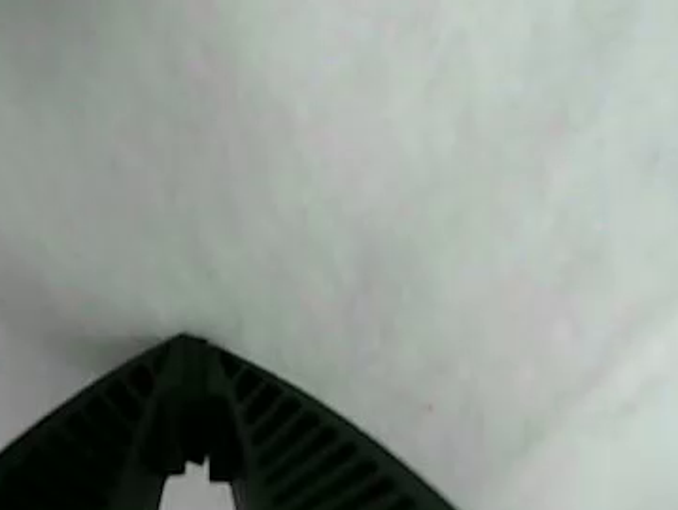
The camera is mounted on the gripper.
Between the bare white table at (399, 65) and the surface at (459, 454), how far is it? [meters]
They're about 0.057 m apart.

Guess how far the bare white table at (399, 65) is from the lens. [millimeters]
Roughly 103 mm.

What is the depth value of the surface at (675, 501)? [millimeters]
Approximately 131 mm.

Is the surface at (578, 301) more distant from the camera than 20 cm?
Nope.

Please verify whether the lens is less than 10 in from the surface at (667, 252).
Yep.

